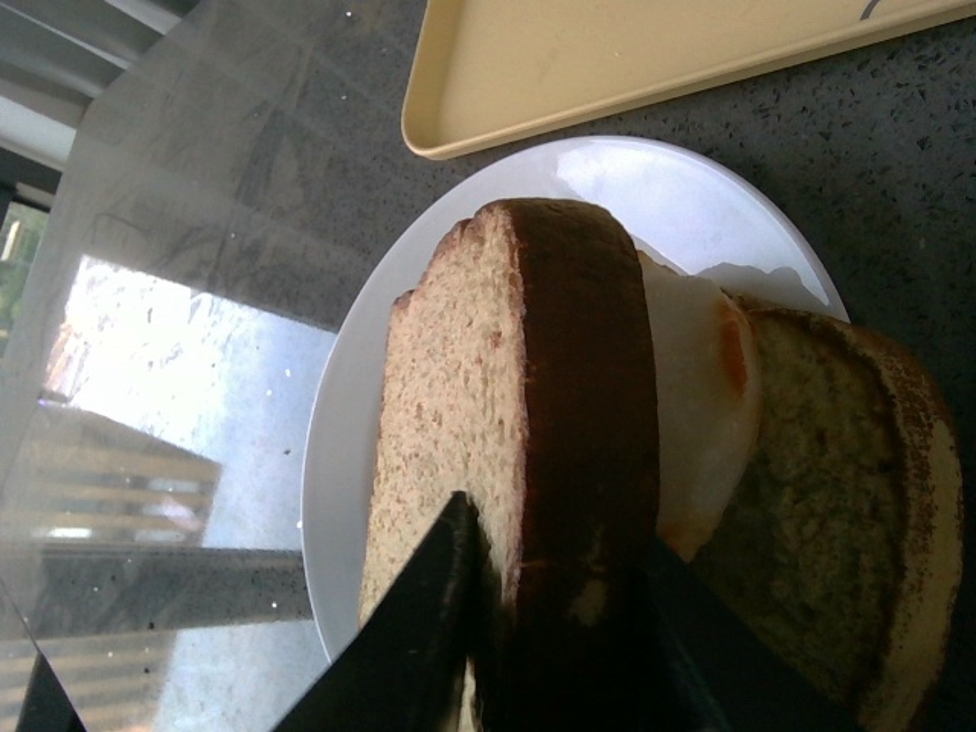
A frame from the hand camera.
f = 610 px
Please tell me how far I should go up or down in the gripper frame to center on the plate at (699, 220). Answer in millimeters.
up by 25 mm
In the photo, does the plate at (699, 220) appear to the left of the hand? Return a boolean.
false
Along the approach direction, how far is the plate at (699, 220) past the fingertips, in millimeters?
81 mm
